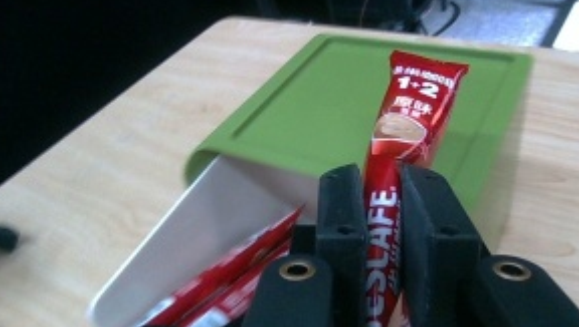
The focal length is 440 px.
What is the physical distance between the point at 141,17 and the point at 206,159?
1.023m

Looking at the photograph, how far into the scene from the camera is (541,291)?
6.0cm

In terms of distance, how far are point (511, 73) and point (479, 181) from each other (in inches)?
3.31

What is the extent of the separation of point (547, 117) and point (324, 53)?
8.65 inches

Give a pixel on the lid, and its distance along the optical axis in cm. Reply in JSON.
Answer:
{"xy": [332, 103], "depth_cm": 23.9}

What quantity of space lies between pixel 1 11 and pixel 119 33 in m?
0.248

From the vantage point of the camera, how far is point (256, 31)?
637 millimetres

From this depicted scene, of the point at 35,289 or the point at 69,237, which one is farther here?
the point at 69,237

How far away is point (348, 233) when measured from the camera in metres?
0.075

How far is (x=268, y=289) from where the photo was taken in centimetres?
6.5

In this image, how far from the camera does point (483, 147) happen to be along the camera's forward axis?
182 mm

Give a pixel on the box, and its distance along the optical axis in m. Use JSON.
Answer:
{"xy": [181, 245], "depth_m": 0.231}

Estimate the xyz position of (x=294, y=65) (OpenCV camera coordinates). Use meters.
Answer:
(0.004, -0.061, 0.275)

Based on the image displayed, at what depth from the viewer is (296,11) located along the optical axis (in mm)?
1750

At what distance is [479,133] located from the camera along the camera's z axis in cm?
19.0

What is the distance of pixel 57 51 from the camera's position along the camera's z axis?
3.254 ft

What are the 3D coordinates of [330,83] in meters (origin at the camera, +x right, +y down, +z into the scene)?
(0.025, -0.046, 0.255)

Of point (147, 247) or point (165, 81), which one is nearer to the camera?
point (147, 247)

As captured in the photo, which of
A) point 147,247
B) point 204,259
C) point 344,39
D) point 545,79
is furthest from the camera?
point 545,79

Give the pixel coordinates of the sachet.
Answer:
(409,115)
